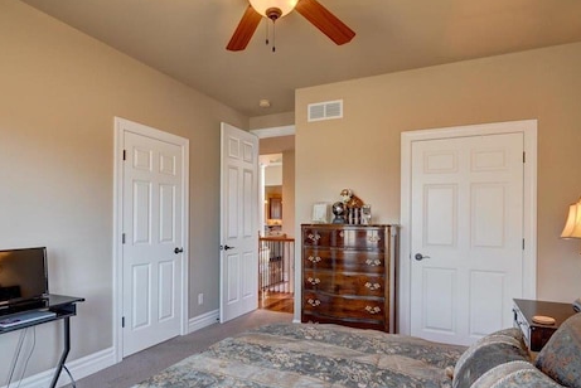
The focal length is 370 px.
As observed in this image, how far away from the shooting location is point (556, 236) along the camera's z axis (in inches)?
129

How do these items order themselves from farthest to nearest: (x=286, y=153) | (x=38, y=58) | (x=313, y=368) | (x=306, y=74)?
(x=286, y=153)
(x=306, y=74)
(x=38, y=58)
(x=313, y=368)

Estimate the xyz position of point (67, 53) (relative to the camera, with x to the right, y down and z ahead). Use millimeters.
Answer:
(-1766, -1101, 2938)

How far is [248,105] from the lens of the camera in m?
4.89

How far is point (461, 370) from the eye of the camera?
49.2 inches

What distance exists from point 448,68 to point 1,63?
372cm

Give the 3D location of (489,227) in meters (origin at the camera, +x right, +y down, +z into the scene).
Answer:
(1.87, 0.32, 3.49)

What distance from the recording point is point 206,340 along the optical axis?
3.72 meters

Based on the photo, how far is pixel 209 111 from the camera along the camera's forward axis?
14.9 feet

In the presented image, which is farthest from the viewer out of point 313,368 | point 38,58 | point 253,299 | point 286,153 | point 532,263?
point 286,153

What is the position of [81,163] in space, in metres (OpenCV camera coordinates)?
(-1.72, -0.25, 2.98)

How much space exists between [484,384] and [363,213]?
9.29ft

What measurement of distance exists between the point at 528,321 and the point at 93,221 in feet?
10.5

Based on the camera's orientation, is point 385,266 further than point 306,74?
No

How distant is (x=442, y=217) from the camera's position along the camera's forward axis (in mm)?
3651

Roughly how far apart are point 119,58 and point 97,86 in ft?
1.26

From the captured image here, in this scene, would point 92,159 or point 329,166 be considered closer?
point 92,159

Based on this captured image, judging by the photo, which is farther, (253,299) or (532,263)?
(253,299)

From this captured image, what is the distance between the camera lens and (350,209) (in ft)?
12.6

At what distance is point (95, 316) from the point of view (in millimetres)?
3007

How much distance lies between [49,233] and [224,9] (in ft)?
6.91

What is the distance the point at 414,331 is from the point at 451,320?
0.38 m

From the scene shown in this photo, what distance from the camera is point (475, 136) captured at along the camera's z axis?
359 centimetres
